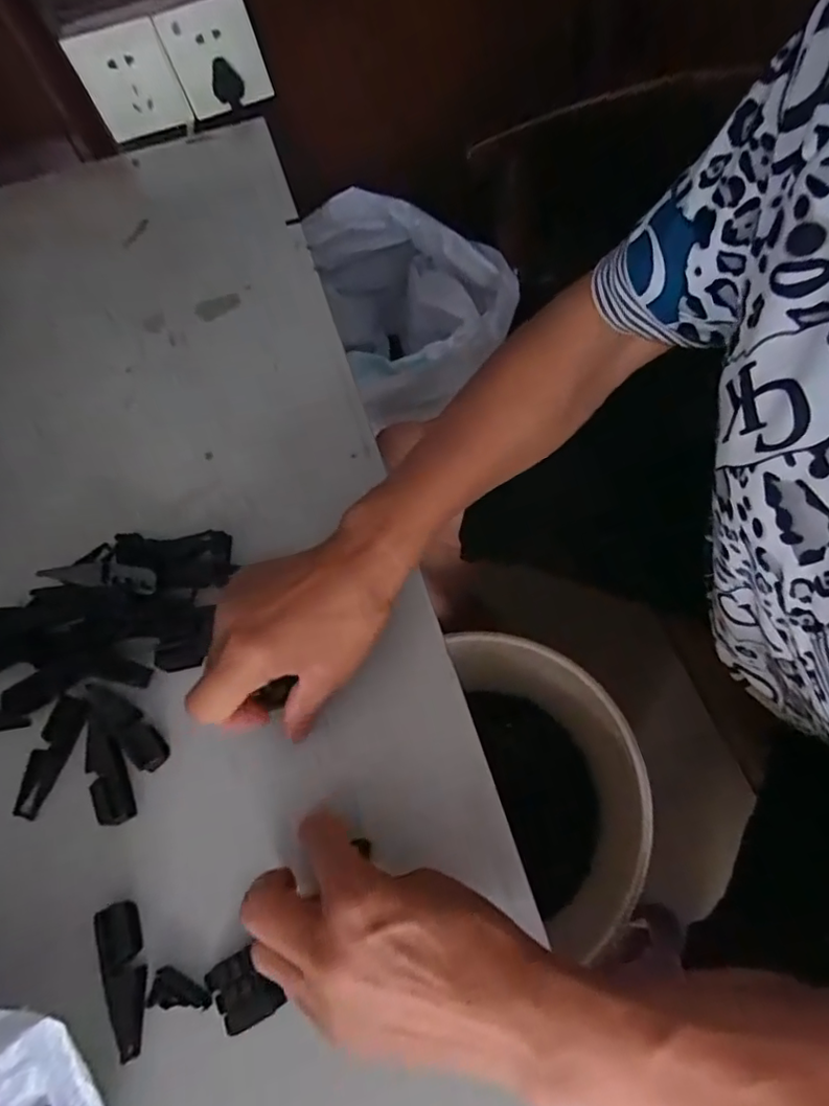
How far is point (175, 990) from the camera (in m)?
0.29
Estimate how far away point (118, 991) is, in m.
0.28
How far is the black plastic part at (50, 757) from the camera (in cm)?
33.8
